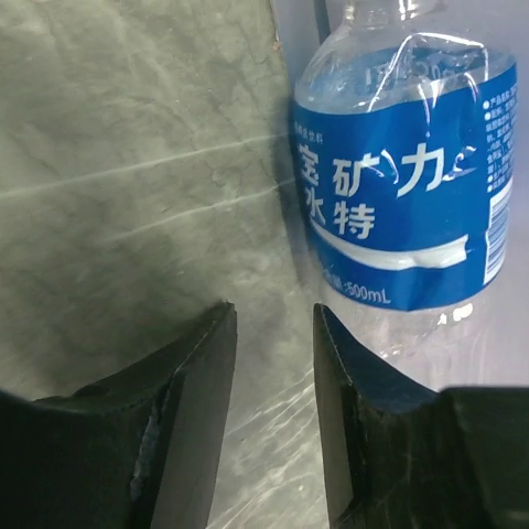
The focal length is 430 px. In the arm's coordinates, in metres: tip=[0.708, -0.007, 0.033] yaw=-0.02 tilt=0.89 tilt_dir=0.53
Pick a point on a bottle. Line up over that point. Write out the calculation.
Bottle: at (405, 101)
Spot straight below the gripper: (248, 303)
Offset right in the picture ~ 0.017 m
Offset up in the picture ~ 0.071 m
Picture right, in the arm's axes = (cos(yaw), sin(yaw)) = (cos(-0.02), sin(-0.02)) = (1.000, -0.020)
Picture up, in the arm's axes = (-sin(yaw), cos(yaw)) = (0.020, 1.000)
Move = offset right * picture right + offset up * picture up = 0.017 * (1.000, -0.020) + 0.071 * (0.020, 1.000) = (0.018, 0.071) m
Target = tip + move = (0.708, -0.007) + (0.018, 0.071) = (0.726, 0.064) m
Distance to move = sqrt(0.018**2 + 0.071**2) = 0.073 m
Already lined up (within 0.02 m)? 0.073 >= 0.02, so no
